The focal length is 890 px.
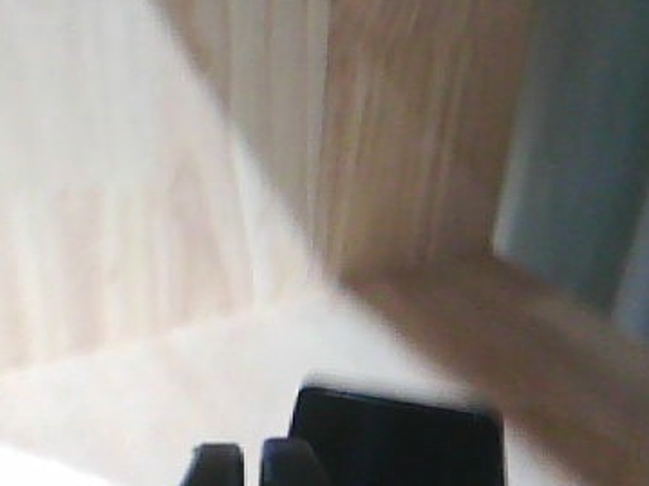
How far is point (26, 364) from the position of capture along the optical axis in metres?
0.345

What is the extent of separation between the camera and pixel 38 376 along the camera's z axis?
34.7 centimetres

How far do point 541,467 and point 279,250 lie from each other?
0.142 m

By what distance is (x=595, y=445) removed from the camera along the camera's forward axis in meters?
0.350

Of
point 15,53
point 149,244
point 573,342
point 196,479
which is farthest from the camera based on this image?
point 573,342

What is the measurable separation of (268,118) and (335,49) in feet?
0.130

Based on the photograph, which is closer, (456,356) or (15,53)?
(15,53)

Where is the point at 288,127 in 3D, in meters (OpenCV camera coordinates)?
(-0.015, -0.048, 0.374)

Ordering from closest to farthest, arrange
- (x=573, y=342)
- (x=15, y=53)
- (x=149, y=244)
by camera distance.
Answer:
(x=15, y=53) < (x=149, y=244) < (x=573, y=342)

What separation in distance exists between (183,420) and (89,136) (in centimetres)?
11.3

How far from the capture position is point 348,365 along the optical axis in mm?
384

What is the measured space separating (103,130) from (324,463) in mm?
144

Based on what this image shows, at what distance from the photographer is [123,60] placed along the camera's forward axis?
1.041ft

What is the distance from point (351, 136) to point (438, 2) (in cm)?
6.7

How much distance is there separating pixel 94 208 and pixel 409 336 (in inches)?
6.13

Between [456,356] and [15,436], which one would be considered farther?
[456,356]

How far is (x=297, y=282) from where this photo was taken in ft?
1.348

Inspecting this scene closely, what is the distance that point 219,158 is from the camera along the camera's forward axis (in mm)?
360

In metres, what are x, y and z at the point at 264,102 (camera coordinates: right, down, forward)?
(-0.024, -0.056, 0.362)

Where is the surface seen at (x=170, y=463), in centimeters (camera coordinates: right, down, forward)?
(-5.5, 8.0, 31.7)

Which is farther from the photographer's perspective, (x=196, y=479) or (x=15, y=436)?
(x=15, y=436)

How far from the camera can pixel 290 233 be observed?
39.9 centimetres

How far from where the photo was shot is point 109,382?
352mm
